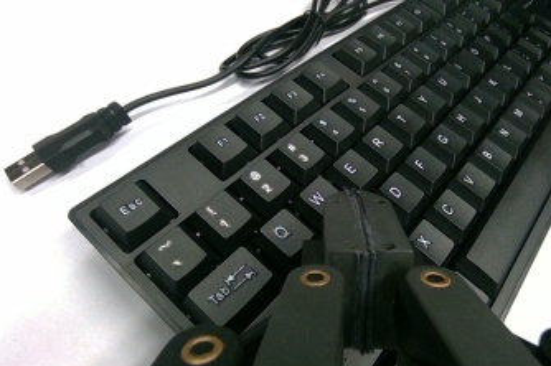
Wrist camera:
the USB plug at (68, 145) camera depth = 0.133 meters
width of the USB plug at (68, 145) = 0.012 meters
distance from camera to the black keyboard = 0.165 meters
